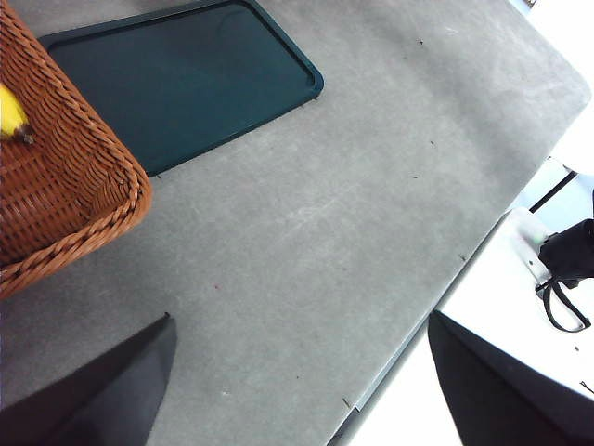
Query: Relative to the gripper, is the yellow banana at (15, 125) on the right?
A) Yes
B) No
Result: B) No
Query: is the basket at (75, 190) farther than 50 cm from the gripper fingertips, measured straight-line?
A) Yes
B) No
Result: B) No
